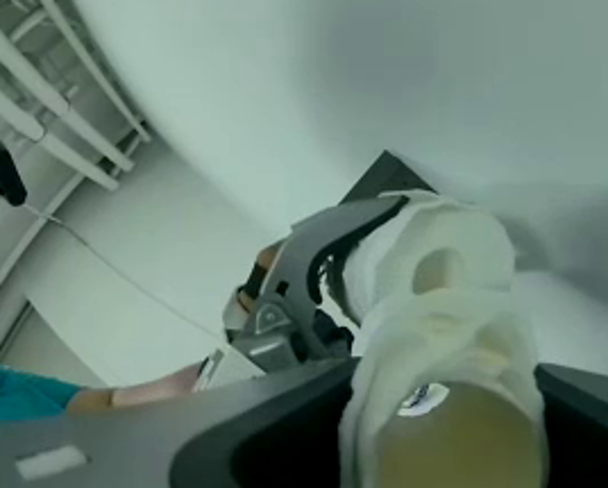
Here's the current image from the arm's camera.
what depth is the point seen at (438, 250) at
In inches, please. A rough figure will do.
8 inches.
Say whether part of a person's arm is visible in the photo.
Yes, it is.
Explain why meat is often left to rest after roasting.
Resting helps the meat hold on to its juices when it is cut.
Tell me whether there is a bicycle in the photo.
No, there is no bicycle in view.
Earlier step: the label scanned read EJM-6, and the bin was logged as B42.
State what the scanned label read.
EJM-6
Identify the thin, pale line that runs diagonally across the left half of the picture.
It looks like a thin cable or cord.
